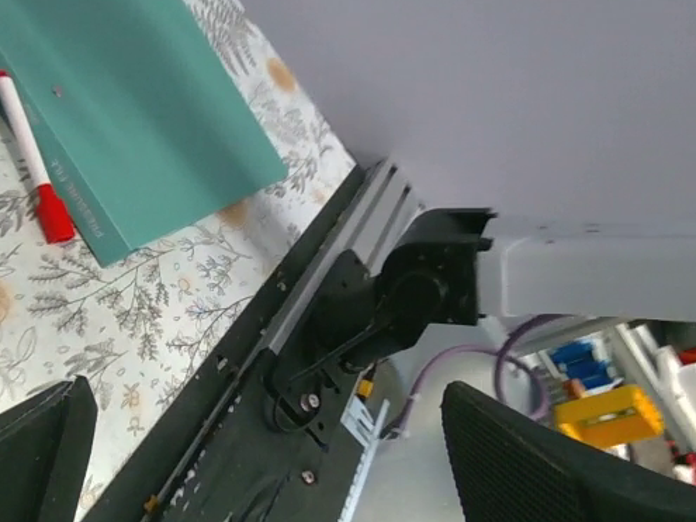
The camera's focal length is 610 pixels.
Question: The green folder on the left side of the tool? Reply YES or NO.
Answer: YES

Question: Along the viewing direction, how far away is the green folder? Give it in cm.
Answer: 43.6

